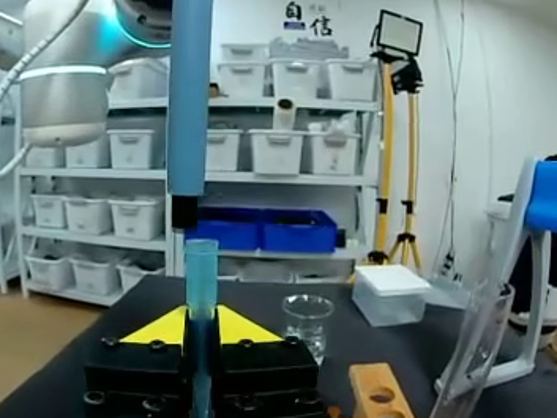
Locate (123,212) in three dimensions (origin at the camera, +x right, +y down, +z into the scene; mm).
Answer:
(-895, 25, 1794)

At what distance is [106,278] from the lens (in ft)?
6.213

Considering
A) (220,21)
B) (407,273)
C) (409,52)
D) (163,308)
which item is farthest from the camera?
(220,21)

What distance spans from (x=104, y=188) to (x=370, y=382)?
7.877 feet

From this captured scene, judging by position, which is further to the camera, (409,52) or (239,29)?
(239,29)

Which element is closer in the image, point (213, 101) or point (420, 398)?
point (420, 398)

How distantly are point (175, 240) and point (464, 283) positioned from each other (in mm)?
2343

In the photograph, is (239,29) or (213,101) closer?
(213,101)

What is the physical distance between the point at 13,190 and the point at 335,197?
2.594 metres

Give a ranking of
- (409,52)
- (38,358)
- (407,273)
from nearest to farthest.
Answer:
1. (407,273)
2. (38,358)
3. (409,52)

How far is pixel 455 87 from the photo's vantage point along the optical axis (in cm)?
230.8

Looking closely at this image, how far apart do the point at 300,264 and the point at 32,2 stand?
209.6 cm

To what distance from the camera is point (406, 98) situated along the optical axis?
2.275 m

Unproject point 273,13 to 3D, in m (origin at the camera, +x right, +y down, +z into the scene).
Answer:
(0.029, -1.456, 2.203)

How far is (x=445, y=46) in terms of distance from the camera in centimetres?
227.3

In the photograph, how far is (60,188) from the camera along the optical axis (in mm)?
2195

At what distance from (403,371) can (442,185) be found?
232.8 centimetres

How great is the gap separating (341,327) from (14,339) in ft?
6.021

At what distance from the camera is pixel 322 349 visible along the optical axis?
0.394 m

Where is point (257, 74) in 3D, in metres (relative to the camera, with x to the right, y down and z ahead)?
(-0.097, -0.776, 1.829)

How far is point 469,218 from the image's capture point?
243.0 centimetres

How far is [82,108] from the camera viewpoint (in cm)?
27.9

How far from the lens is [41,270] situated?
70.87 inches
